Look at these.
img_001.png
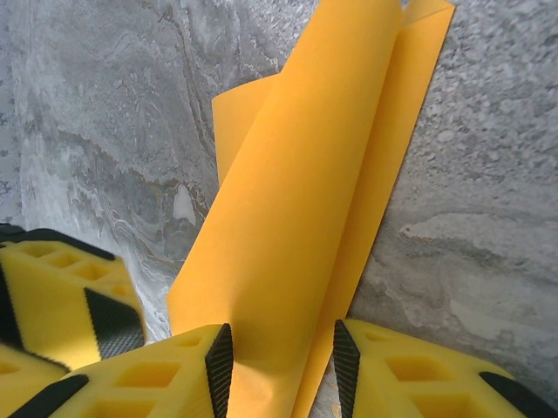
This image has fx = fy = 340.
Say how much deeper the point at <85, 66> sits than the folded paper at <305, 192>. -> roughly 178 mm
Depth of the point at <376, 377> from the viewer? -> roughly 63 mm
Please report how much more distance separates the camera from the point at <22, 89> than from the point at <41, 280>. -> roughly 345 mm
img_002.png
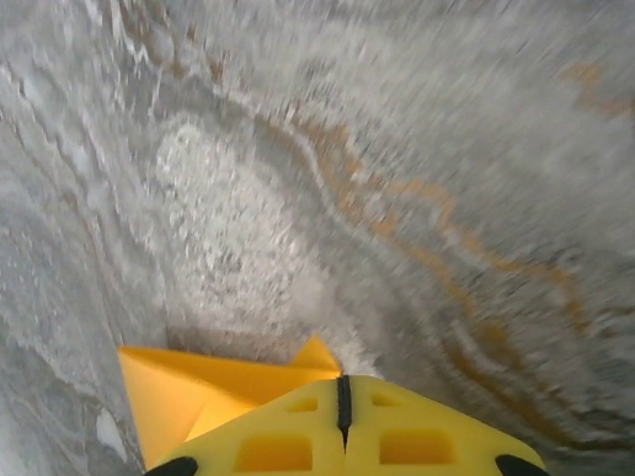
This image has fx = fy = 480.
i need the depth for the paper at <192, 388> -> roughly 122 mm
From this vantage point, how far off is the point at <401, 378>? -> roughly 100 mm
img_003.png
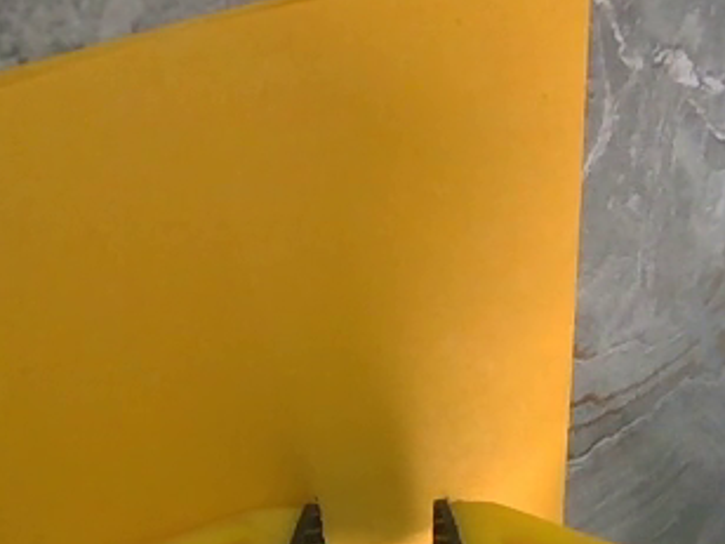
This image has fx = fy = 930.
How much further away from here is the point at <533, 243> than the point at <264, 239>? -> roughly 22 mm
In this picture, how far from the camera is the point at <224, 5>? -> roughly 69 mm
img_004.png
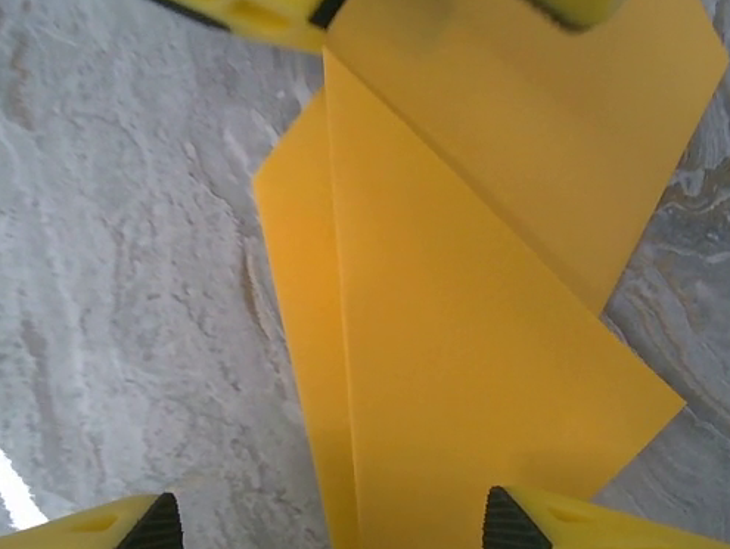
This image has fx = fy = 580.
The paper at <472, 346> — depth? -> roughly 135 mm
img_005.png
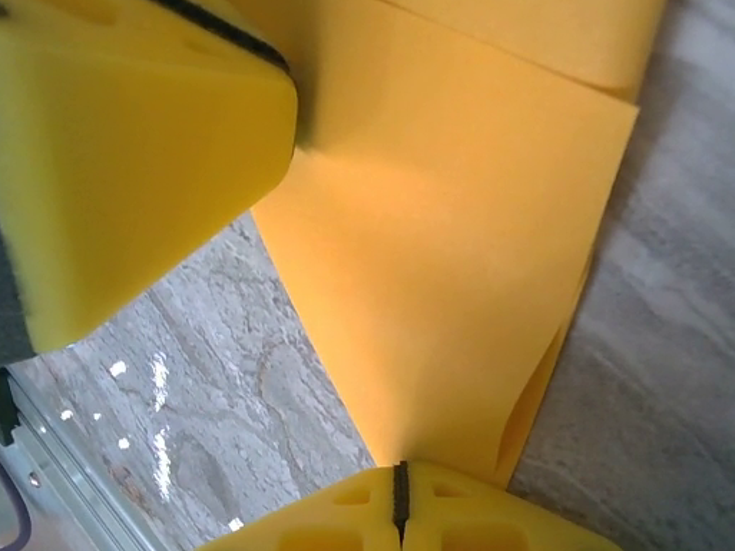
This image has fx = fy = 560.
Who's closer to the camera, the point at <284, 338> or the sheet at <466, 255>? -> the sheet at <466, 255>
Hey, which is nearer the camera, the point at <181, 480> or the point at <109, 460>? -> the point at <181, 480>
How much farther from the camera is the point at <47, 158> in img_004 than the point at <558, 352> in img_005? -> 93 mm
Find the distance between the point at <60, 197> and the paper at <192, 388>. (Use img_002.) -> roughly 103 mm
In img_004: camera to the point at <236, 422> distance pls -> roughly 135 mm
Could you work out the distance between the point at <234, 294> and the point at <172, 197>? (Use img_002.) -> roughly 34 mm
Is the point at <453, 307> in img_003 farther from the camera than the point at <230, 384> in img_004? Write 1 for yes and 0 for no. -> 0
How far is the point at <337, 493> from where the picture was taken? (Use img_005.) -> roughly 80 mm
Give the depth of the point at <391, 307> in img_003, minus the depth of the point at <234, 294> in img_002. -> -41 mm
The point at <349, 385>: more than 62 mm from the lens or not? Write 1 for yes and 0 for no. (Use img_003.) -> 1
